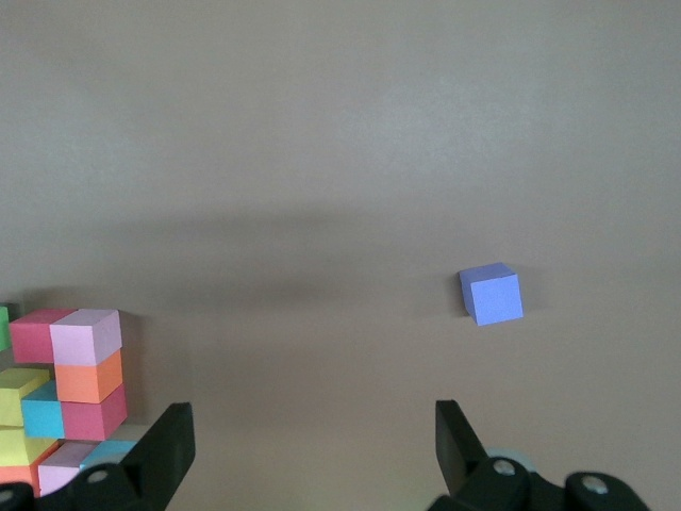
* **point x=466, y=83 distance from viewpoint:** 53cm.
* **point x=386, y=219 z distance from camera:** 57cm.
* **point x=248, y=70 observed depth:** 54cm.
* **point x=655, y=196 depth value:** 54cm.
* **point x=516, y=416 distance from point x=248, y=70:** 62cm.
* **lens-to-point x=516, y=416 distance:** 62cm.
